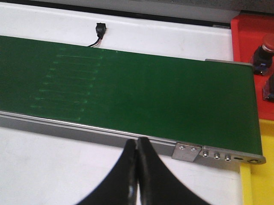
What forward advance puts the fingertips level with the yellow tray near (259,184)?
14.7 centimetres
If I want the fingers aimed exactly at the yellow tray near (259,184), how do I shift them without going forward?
Right by 18.0 centimetres, down by 15.9 centimetres
